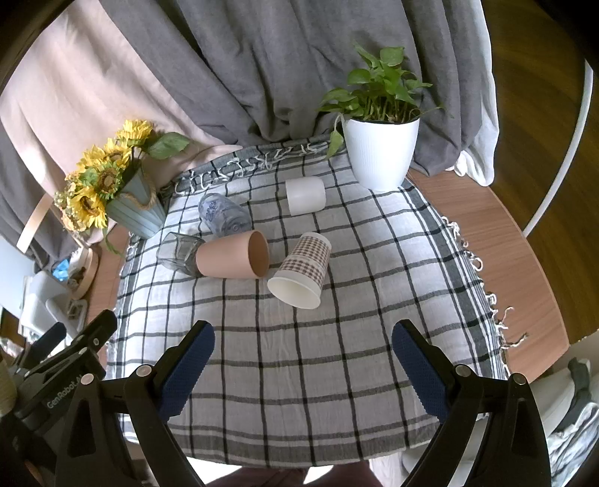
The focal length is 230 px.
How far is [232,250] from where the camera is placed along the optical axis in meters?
0.321

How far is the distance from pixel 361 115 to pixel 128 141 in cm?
43.7

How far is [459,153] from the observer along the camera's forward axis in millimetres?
359

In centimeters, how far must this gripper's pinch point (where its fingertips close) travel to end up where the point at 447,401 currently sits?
8.9

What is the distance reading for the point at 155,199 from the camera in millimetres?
443

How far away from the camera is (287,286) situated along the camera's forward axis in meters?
0.303

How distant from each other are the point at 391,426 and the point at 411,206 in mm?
359

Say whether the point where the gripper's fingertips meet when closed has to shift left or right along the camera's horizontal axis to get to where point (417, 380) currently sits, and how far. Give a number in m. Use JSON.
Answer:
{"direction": "right", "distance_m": 0.047}

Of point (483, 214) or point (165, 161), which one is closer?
point (483, 214)

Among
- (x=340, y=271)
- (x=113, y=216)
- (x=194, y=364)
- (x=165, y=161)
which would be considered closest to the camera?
(x=194, y=364)

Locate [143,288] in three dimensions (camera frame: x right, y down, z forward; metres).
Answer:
(-0.338, 0.067, 0.401)

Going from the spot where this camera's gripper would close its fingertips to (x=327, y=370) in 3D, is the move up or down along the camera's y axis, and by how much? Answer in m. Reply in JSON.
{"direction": "down", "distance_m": 0.110}

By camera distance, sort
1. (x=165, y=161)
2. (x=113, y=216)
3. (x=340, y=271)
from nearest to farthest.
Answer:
(x=340, y=271), (x=113, y=216), (x=165, y=161)

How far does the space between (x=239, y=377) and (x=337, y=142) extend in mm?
385

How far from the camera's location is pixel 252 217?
0.445 m

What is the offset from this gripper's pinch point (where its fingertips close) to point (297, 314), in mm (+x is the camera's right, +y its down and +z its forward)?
(-8, 45, 193)

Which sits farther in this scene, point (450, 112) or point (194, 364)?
point (450, 112)

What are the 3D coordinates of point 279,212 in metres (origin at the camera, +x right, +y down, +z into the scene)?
(-0.044, -0.087, 0.438)

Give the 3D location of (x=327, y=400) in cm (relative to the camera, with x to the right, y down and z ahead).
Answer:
(3.0, 18.0, 24.9)

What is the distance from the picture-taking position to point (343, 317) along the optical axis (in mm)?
307

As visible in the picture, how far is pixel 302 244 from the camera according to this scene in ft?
1.045

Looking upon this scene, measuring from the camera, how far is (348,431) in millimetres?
221

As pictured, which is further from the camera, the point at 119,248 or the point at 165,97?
the point at 119,248

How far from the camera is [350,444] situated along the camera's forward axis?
0.689 feet

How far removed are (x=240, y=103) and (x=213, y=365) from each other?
1.662 feet

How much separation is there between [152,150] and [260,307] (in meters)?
0.407

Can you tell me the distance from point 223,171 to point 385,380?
0.551m
